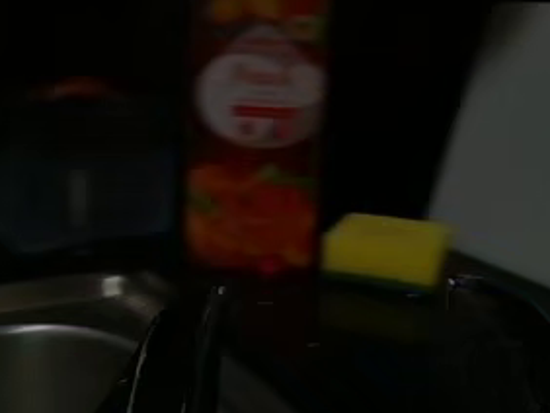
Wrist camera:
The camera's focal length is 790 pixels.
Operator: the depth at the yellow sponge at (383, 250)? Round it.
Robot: 20 inches
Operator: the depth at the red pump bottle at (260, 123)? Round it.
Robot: 19 inches
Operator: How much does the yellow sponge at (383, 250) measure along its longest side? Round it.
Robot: 3 inches
